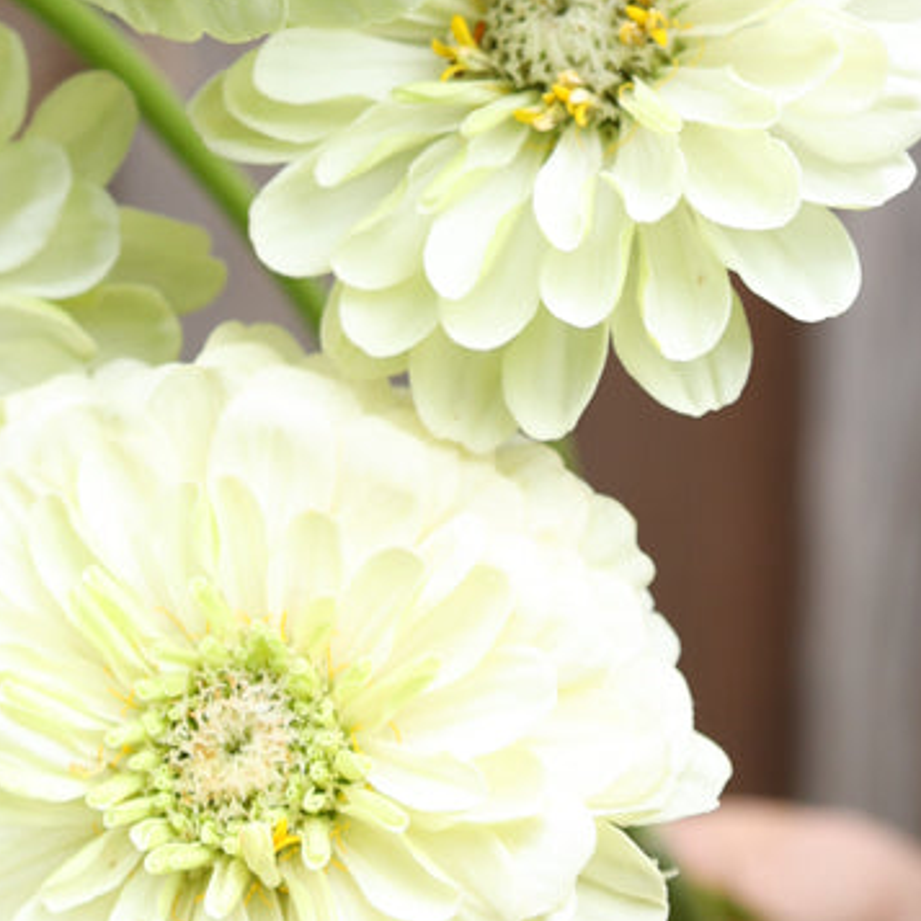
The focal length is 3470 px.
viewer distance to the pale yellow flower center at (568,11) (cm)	39.8
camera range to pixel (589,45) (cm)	39.3
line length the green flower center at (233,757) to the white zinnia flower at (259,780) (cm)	0.4
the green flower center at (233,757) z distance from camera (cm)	37.9
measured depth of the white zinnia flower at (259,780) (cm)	37.8
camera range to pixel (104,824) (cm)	37.9
